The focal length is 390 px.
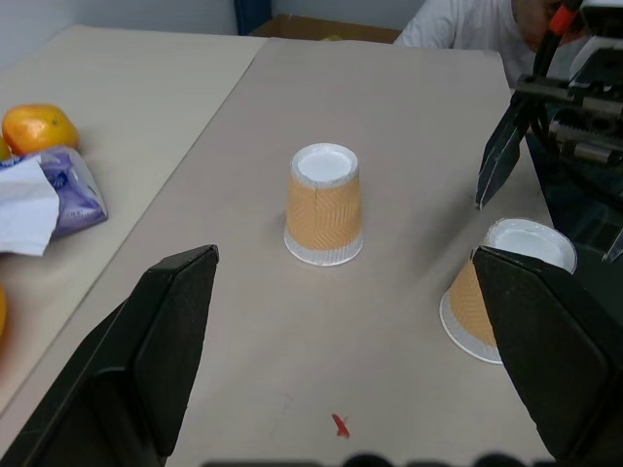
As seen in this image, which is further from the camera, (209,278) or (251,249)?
(251,249)

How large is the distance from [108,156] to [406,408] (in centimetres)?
40.0

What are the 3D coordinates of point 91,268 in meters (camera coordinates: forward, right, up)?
(0.323, -0.186, -0.028)

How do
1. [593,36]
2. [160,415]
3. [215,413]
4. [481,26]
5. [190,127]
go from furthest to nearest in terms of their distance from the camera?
[481,26] → [190,127] → [215,413] → [593,36] → [160,415]

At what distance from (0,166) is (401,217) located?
0.38 m

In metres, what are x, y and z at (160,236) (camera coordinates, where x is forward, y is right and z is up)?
(0.346, -0.136, -0.002)

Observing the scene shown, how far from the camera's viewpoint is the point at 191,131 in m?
0.46

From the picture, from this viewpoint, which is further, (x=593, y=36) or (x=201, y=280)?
(x=593, y=36)

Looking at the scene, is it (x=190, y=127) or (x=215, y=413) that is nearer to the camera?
(x=215, y=413)

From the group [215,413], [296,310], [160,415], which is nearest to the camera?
[160,415]

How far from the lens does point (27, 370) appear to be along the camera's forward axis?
0.26 metres

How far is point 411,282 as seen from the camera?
0.31m

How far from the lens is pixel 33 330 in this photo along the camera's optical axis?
0.929 ft

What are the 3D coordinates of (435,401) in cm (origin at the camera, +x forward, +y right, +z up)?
(24.2, 8.0, -10.6)

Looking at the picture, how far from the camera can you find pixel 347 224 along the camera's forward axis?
302mm

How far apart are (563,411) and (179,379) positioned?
0.07 metres

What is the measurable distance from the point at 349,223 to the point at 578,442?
24.4 cm

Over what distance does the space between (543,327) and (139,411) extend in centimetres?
7.4

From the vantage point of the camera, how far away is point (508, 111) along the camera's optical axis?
0.23 meters

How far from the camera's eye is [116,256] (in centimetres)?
33.1

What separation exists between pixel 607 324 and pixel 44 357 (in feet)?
1.06

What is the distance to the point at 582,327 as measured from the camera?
0.06 metres

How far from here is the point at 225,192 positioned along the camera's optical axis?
386 mm
